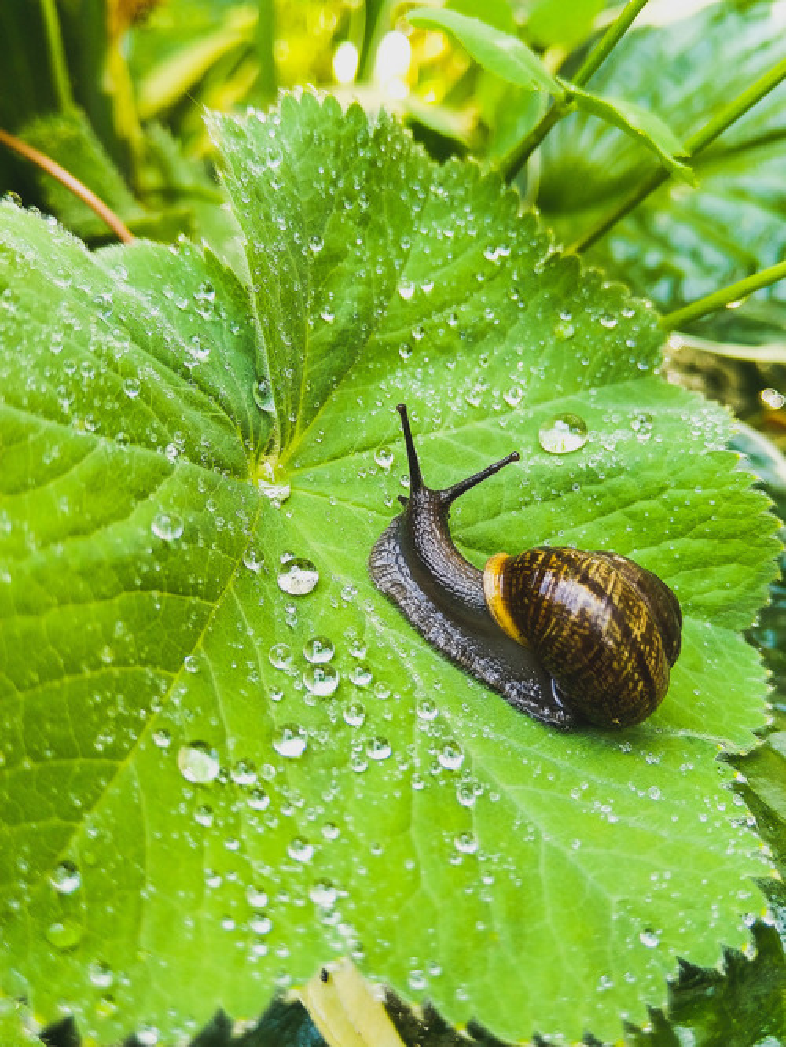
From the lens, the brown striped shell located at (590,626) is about 12 cm away.
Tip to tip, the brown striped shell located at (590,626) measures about 2 cm.
